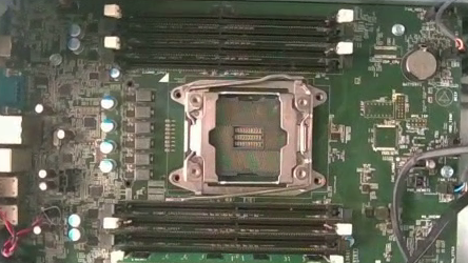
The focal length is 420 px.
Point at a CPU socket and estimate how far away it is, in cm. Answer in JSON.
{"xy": [248, 128], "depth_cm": 27.4}
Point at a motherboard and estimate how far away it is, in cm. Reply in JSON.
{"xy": [219, 144], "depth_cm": 27.3}
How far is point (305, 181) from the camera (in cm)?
27.2
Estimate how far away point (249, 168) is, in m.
0.274
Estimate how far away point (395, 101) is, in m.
0.277
